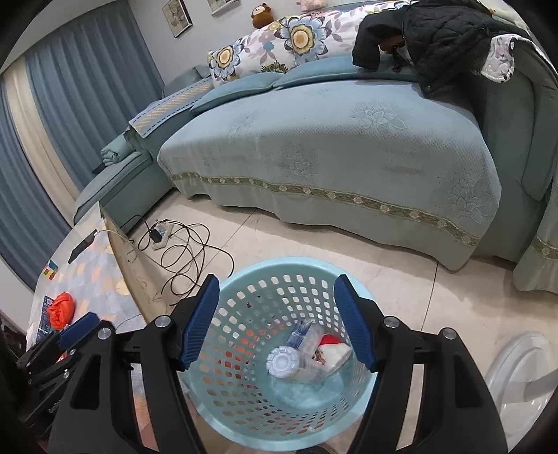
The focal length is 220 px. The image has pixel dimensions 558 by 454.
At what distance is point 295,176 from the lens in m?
0.64

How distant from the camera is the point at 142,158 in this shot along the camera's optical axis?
1199mm

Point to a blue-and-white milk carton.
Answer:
(302, 334)

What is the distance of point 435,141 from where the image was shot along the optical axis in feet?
1.05

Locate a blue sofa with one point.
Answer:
(349, 147)

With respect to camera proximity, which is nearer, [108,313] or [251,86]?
[108,313]

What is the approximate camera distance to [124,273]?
36.7cm

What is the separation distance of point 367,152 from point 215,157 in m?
0.58

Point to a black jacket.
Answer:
(443, 38)

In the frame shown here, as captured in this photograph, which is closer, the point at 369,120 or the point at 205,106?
the point at 369,120

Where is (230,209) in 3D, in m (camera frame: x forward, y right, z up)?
(1.068, -0.243, 0.086)

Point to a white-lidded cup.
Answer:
(281, 361)

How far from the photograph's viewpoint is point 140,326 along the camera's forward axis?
0.23 metres

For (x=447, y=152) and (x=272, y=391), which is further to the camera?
(x=272, y=391)

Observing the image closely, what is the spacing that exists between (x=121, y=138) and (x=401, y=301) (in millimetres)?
1960

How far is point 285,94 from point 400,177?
0.53 m

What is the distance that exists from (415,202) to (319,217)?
336 millimetres

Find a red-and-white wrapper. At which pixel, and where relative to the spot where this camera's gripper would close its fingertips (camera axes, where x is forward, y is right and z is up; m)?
(331, 349), offset (0.245, 0.107, -0.212)

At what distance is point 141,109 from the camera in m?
1.82

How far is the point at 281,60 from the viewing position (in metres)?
0.89

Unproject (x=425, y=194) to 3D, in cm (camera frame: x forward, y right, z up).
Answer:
(41.4, 34.3, 7.6)

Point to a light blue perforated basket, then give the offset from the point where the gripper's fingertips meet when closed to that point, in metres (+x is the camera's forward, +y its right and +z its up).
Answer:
[296, 263], offset (0.182, 0.026, -0.016)

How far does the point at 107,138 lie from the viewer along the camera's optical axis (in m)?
1.62
